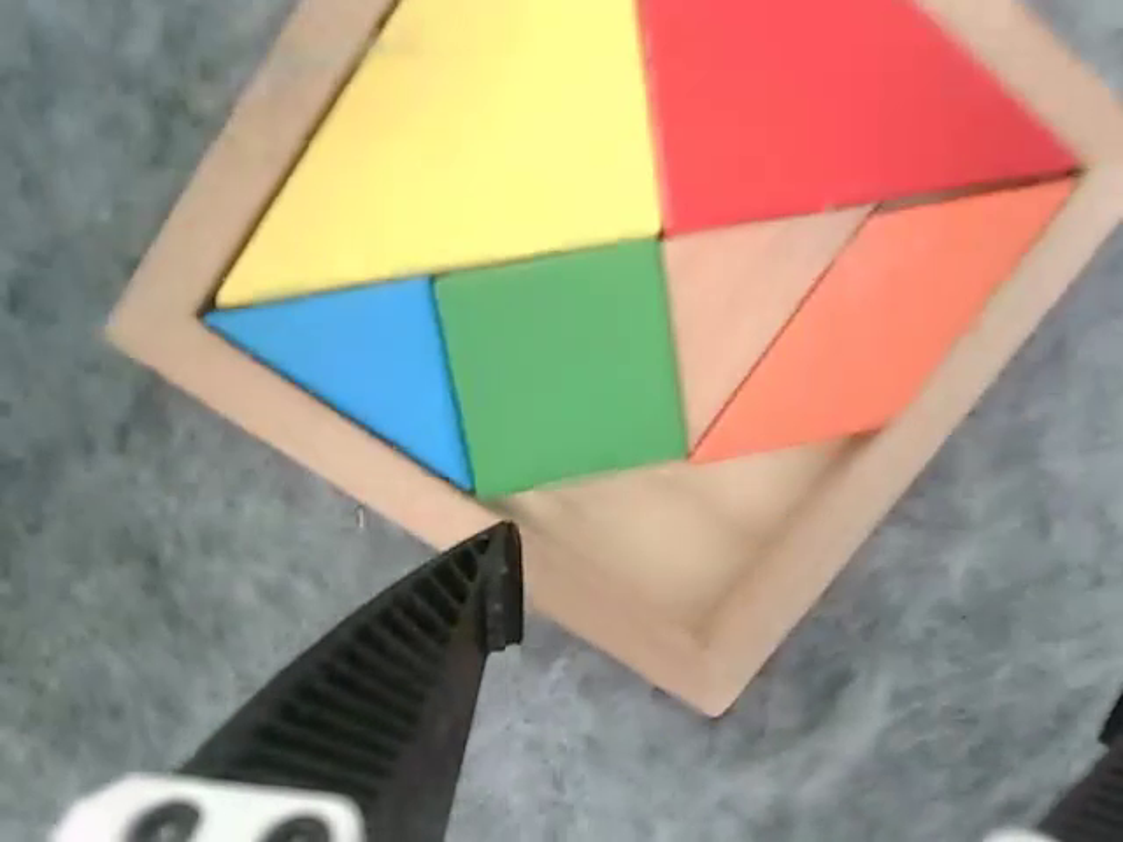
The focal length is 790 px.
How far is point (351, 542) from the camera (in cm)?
14.0
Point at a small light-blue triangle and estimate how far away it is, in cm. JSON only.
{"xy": [362, 351], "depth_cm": 12.4}
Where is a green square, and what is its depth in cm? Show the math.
Pixel: (562, 362)
Endpoints: (453, 387), (674, 348)
Apparent size = sqrt((674 - 453)^2 + (387 - 348)^2) = 224 px
Real size: about 3.6 cm
Depth = focal length * real size / apparent size = 790 * 3.6 / 224 = 12.7 cm
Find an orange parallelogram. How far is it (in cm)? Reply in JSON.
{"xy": [879, 316], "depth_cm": 13.0}
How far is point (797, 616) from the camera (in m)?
0.14
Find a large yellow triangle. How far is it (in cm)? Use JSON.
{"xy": [476, 158], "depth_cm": 11.9}
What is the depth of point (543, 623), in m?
0.15
